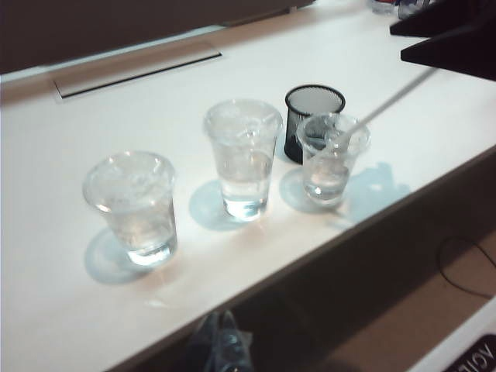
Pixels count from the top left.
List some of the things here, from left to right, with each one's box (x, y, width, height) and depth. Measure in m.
1. clear plastic cup: [83, 151, 94, 115], 0.367 m
2. clear plastic cup: [204, 99, 78, 122], 0.401 m
3. black mesh pen holder: [284, 84, 62, 80], 0.566 m
4. clear plastic cup: [297, 113, 73, 95], 0.463 m

